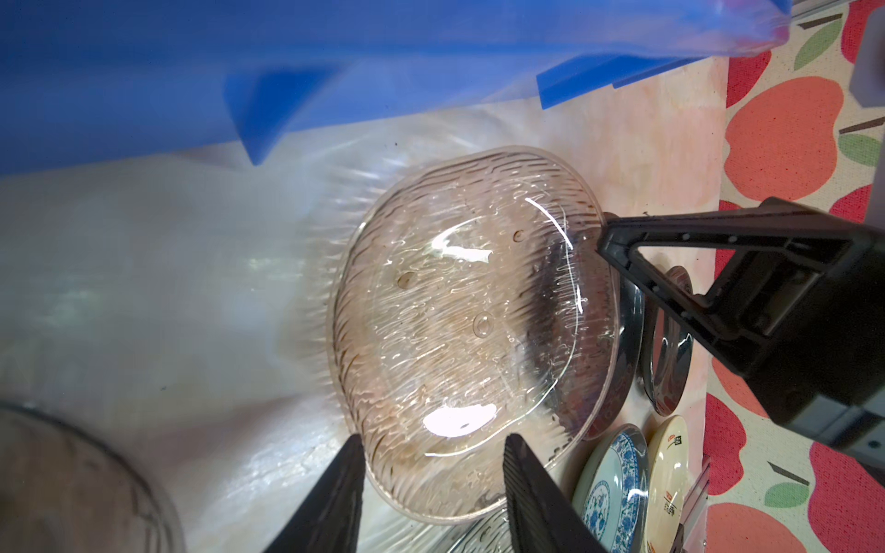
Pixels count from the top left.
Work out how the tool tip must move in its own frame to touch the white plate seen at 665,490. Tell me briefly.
Estimate: 28.5 cm right, 30.8 cm down and 16.2 cm forward.

